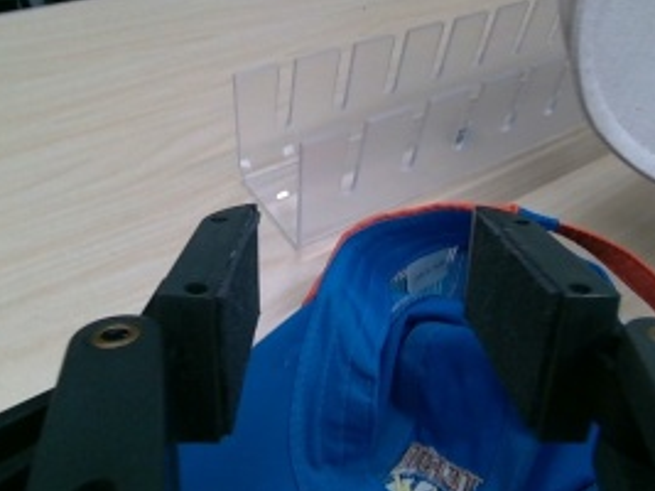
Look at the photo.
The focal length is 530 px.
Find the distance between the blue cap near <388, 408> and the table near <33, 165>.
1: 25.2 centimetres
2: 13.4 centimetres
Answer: 1: 25.2 centimetres
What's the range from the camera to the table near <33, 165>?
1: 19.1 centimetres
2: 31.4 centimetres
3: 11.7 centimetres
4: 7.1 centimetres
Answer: 2: 31.4 centimetres
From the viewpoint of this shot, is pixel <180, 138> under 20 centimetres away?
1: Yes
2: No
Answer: 2: No
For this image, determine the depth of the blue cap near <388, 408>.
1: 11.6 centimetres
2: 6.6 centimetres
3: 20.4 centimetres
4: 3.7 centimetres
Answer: 3: 20.4 centimetres
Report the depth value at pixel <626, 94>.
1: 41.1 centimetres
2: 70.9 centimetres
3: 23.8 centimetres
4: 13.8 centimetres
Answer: 3: 23.8 centimetres
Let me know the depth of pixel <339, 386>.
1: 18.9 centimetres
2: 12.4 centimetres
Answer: 1: 18.9 centimetres
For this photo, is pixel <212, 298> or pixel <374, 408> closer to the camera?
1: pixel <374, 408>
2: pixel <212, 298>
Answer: 2: pixel <212, 298>
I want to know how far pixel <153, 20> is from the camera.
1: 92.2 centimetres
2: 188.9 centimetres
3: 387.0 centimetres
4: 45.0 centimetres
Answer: 4: 45.0 centimetres
